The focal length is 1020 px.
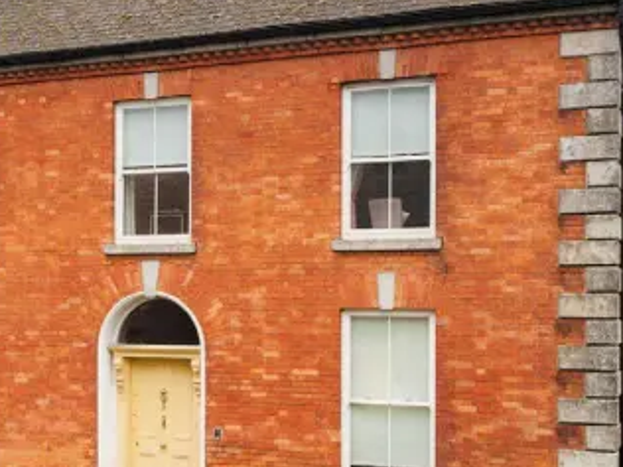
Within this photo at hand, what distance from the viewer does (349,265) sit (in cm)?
1369

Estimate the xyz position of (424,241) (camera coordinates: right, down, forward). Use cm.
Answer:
(146, 11, 1331)

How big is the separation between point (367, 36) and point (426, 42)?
31.1 inches

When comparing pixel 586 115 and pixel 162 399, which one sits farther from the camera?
pixel 162 399

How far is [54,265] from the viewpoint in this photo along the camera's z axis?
15.2 meters

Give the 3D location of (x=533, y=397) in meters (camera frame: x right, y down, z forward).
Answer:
(2.74, 2.03, 12.78)

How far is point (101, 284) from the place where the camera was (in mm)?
14903

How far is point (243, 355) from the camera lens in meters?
14.1

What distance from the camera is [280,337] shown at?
14.0m

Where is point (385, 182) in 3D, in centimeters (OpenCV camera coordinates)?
(98, -68, 1381)

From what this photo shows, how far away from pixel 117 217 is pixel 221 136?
2022 millimetres

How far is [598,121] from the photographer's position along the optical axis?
12680 millimetres

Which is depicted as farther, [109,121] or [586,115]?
[109,121]

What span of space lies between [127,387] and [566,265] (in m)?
6.65

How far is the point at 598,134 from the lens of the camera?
12.7 m

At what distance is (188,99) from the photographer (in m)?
14.7

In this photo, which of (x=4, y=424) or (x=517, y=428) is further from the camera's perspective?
(x=4, y=424)

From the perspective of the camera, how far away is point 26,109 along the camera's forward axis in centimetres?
1550

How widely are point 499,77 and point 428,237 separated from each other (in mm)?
2194

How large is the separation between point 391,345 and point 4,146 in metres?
6.75

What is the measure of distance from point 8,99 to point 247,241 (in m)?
4.59
